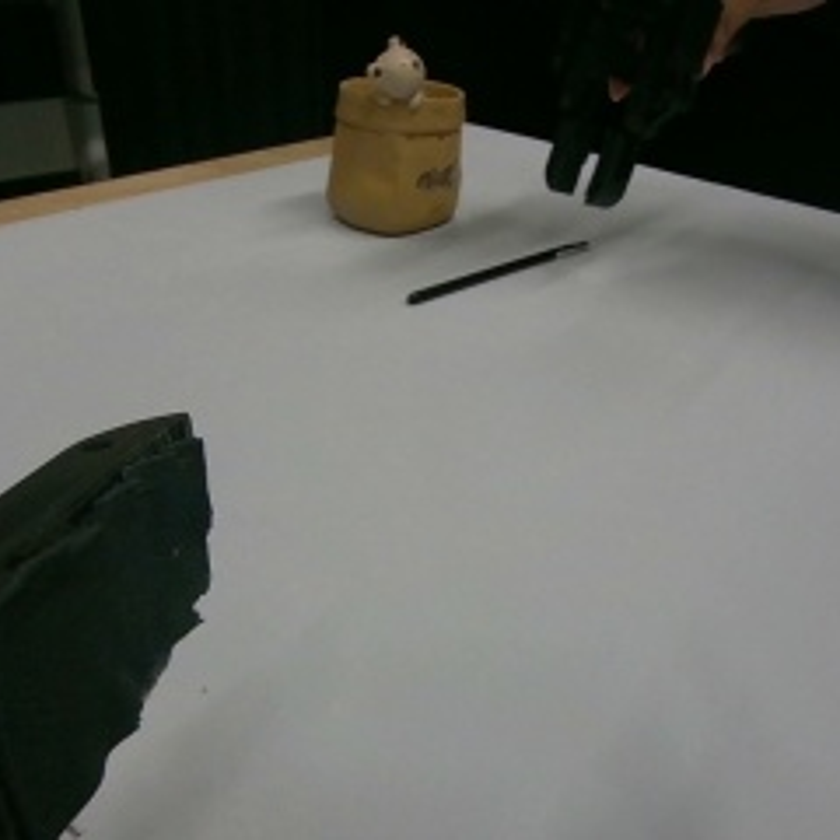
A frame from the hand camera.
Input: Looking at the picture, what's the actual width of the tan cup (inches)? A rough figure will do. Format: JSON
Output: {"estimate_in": 3}
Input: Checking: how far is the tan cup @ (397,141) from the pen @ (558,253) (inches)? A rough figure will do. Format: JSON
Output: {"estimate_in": 4}
